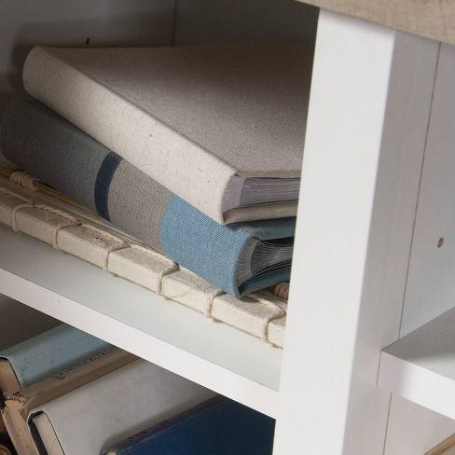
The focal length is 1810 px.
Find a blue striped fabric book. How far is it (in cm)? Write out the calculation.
Location: (145, 202)
Opposite edges: (3, 124), (288, 278)
Size in the image = √((288 - 3)² + (278 - 124)²) = 324 px
Physical size ≈ 22.8 cm
Distance from the camera = focal length · physical size / size in the image = 1810 · 22.8 / 324 = 127.4 cm
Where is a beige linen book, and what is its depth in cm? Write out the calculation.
Location: (190, 116)
Opposite edges: (25, 68), (299, 149)
Size in the image = √((299 - 25)² + (149 - 68)²) = 286 px
Physical size ≈ 20.2 cm
Distance from the camera = focal length · physical size / size in the image = 1810 · 20.2 / 286 = 127.8 cm
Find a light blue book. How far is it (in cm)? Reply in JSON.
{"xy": [39, 359], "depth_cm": 148.5}
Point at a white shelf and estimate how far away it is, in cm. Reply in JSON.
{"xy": [63, 284], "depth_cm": 128.3}
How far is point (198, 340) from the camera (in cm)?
120.3
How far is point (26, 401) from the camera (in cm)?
142.3
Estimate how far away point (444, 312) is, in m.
1.12
